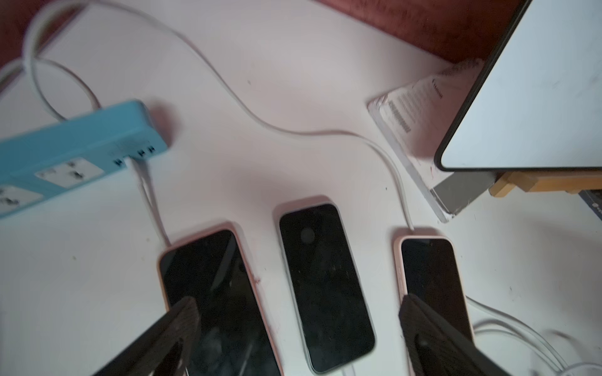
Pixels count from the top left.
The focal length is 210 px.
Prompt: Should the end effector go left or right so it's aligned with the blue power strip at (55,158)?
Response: left

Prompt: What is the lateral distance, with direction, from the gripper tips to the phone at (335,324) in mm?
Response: right 36

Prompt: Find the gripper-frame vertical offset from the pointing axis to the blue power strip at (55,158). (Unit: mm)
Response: up 30

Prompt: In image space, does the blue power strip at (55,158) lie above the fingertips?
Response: yes

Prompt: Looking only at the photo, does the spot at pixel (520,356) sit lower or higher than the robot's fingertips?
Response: lower

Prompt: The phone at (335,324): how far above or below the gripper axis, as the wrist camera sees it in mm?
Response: down 121

